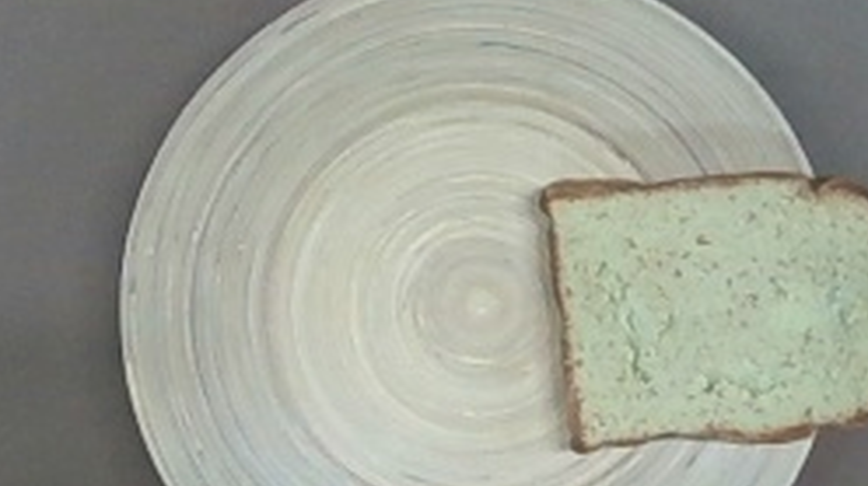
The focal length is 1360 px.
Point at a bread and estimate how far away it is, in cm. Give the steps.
Pixel: (736, 309)
Edges: (722, 174), (736, 440)
Size in pixels = √((736 − 722)² + (440 − 174)²) = 266 px
Real size ≈ 10.9 cm
Depth = focal length × real size ÷ size in pixels = 1360 × 10.9 ÷ 266 = 55.7 cm
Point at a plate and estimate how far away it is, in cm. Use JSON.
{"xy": [337, 291], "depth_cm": 59.5}
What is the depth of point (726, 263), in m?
0.550
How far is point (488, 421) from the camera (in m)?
0.601
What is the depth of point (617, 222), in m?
0.562
